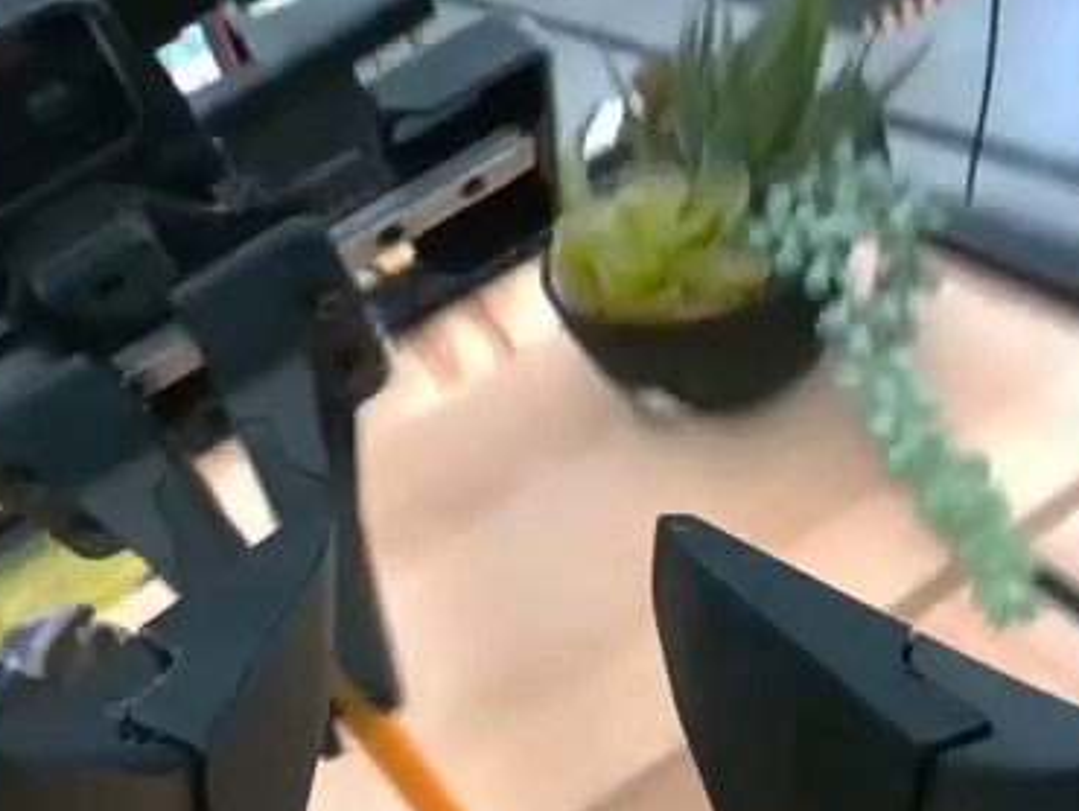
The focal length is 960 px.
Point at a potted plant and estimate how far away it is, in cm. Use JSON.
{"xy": [736, 264], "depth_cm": 29.2}
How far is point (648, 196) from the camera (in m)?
0.310
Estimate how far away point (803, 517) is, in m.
0.288
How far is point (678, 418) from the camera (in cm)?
34.7
